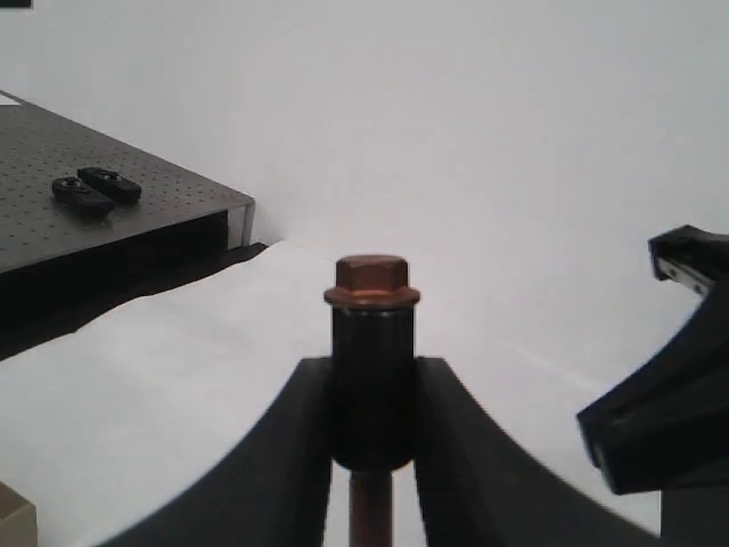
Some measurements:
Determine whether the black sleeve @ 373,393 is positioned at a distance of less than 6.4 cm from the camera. No.
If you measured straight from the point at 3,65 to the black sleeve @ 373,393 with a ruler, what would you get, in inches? About 50.8 in.
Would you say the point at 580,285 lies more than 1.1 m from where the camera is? No.
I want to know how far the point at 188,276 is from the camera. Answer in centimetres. About 75.9 cm.
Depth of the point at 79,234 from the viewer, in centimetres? About 67.2 cm.
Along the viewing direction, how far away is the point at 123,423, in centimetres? About 50.0 cm.
